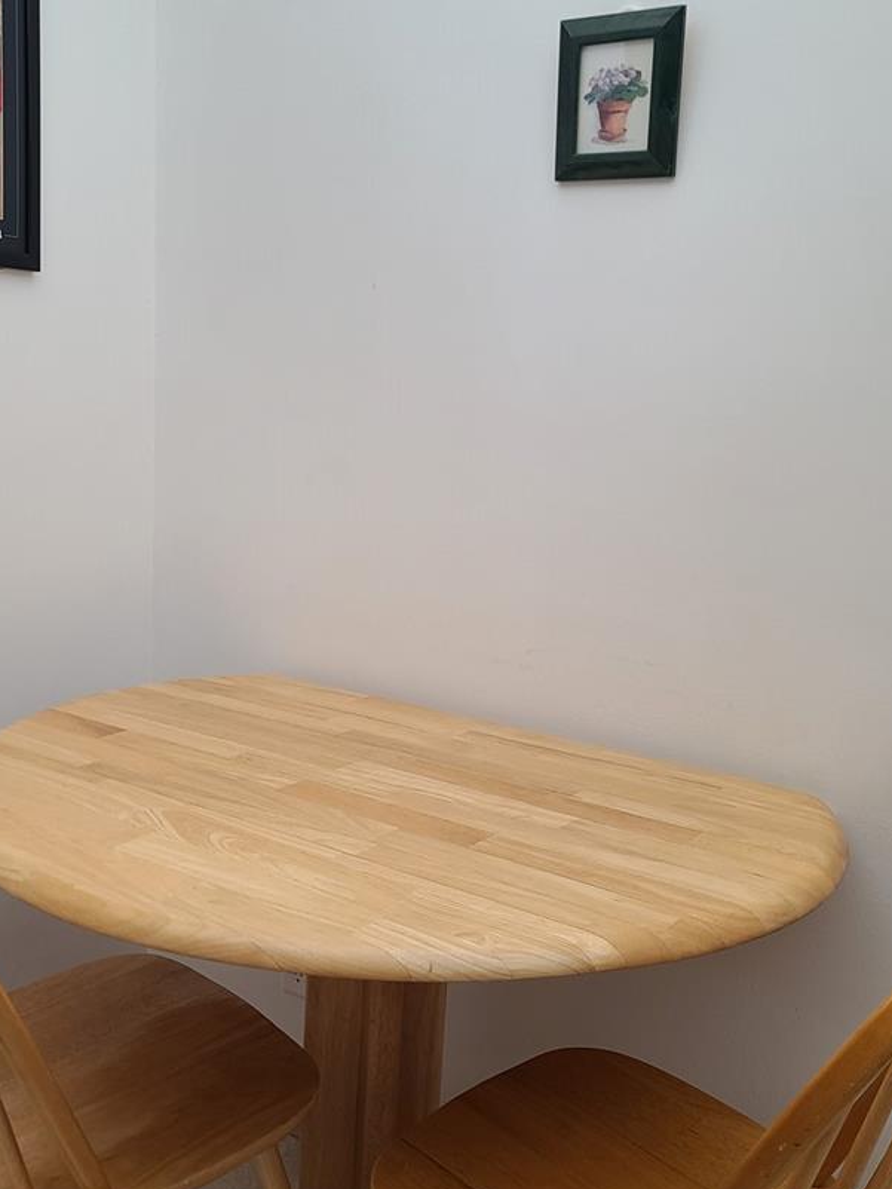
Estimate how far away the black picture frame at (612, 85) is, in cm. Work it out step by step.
Endpoints: (620, 12), (620, 181)
Actual span: about 19.4 cm
Span in the image = 181 - 12 = 169 px
Focal length: about 1290 px
Distance = focal length * actual span / span in the image = 1290 * 19.4 / 169 = 148.1 cm
